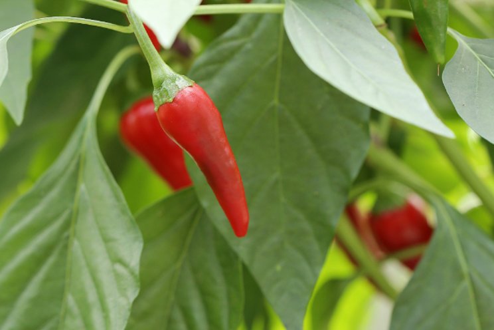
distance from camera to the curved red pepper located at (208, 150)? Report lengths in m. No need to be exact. 0.34 m
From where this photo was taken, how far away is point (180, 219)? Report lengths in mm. 442 mm
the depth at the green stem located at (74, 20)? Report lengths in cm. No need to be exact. 33 cm
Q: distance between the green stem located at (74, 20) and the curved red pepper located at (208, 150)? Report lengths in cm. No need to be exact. 6 cm
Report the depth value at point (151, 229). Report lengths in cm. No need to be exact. 44 cm
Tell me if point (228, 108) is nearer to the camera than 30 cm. No
